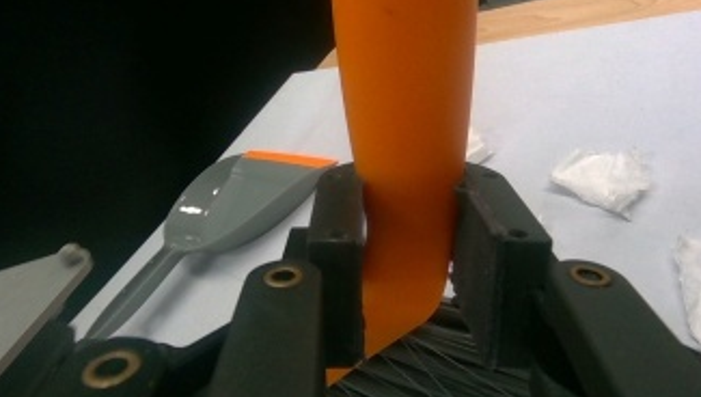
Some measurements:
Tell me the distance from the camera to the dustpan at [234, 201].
I'd say 52.4 cm.
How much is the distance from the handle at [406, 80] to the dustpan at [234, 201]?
Roughly 46.4 cm.
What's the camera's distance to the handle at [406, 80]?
That's 8.2 cm.
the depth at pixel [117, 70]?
Maybe 63.7 cm.
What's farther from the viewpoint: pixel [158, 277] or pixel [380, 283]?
My answer is pixel [158, 277].
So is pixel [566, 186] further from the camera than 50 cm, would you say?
No.
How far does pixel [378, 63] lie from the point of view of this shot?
Approximately 8.2 cm.
